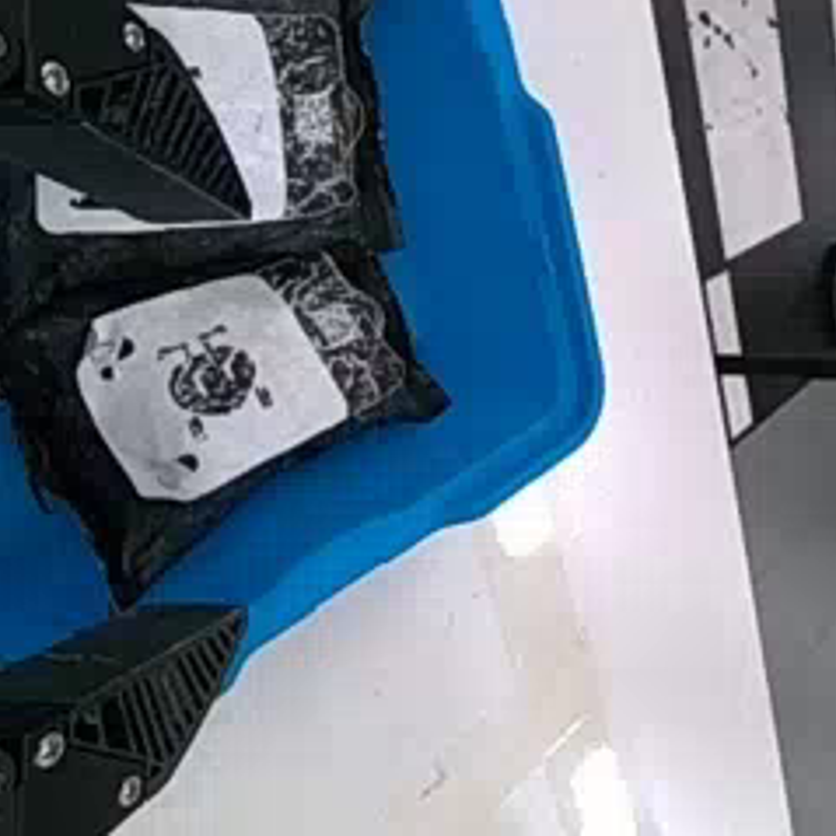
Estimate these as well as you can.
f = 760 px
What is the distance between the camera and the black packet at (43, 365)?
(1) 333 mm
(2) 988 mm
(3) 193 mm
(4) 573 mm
3
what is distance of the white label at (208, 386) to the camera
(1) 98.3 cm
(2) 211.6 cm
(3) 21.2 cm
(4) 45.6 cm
3
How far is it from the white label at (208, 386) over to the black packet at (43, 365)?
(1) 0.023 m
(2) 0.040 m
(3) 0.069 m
2
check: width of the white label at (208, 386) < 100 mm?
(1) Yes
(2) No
1
